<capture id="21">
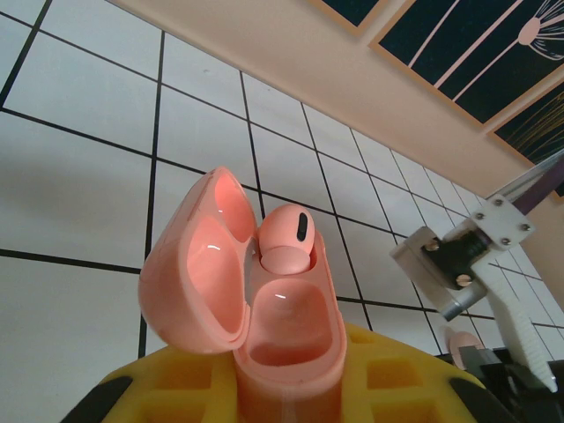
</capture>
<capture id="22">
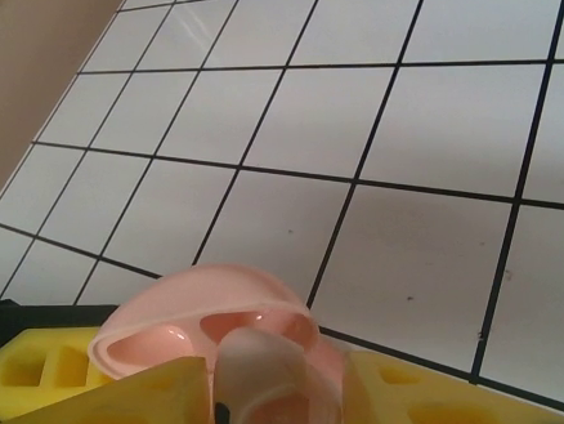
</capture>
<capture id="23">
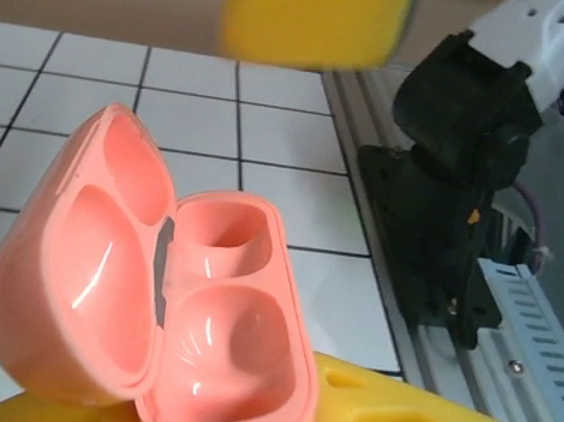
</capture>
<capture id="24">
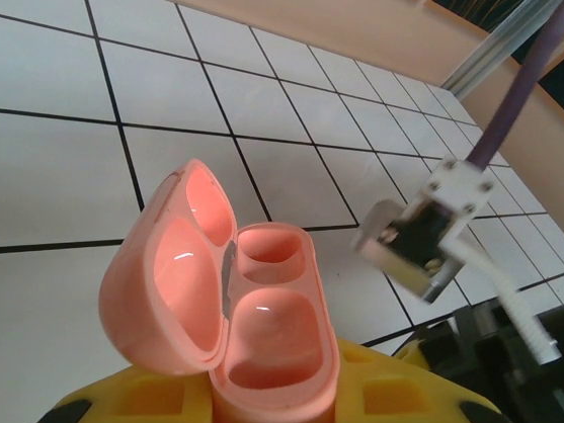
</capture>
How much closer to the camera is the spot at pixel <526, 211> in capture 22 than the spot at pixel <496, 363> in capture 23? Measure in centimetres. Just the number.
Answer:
10.8
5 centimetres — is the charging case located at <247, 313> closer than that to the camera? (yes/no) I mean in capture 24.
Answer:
no
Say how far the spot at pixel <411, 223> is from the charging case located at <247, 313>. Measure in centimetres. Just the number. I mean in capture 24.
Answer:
9.0
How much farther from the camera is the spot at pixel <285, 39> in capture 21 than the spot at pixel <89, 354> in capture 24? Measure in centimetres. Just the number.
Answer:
27.2
